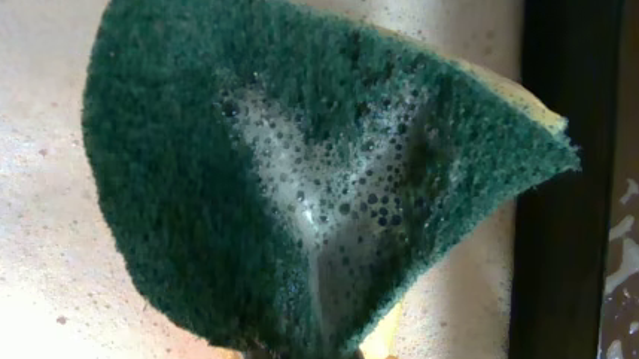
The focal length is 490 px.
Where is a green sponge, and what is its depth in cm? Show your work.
Location: (309, 151)
Edge pixels: (83, 120), (461, 238)
Size in the image = sqrt((461 - 83)**2 + (238 - 120)**2) = 396 px
True size ~ 6.7 cm
Distance = focal length * true size / size in the image = 490 * 6.7 / 396 = 8.3 cm
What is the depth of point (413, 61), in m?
0.081
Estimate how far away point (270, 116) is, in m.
0.084
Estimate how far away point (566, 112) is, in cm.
10.7
